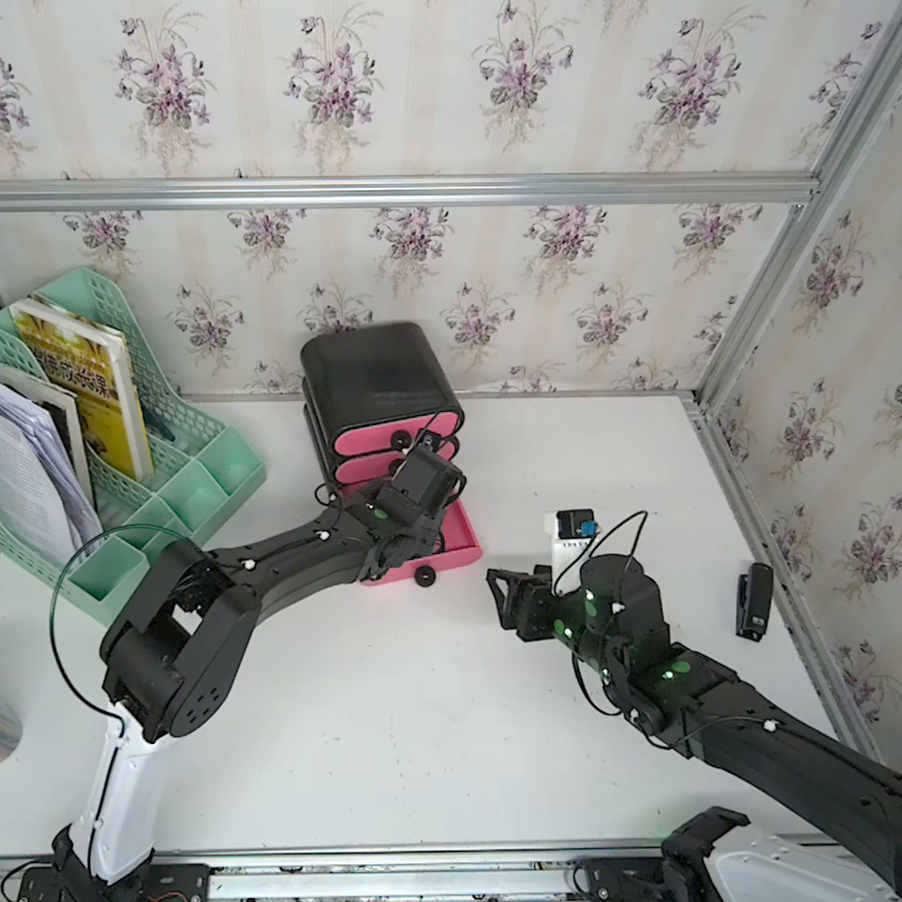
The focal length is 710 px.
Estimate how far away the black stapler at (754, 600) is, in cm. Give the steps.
Actual span ≈ 10.6 cm
Edge pixels: (749, 639), (758, 562)
Span in pixels = √((758 - 749)² + (639 - 562)²) = 78 px
Distance = focal length × actual span / span in pixels = 710 × 10.6 / 78 = 96.5 cm
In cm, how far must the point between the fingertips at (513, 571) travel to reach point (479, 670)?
15.7
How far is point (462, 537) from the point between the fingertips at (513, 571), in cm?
17.7
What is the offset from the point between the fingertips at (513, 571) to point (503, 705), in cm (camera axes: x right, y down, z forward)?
-0.6, 17.4, 3.4
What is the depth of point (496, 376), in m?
1.250
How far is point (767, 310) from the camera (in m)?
1.106
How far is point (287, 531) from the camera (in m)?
0.639
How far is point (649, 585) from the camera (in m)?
0.629
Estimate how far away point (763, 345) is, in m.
1.141
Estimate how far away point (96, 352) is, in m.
0.919
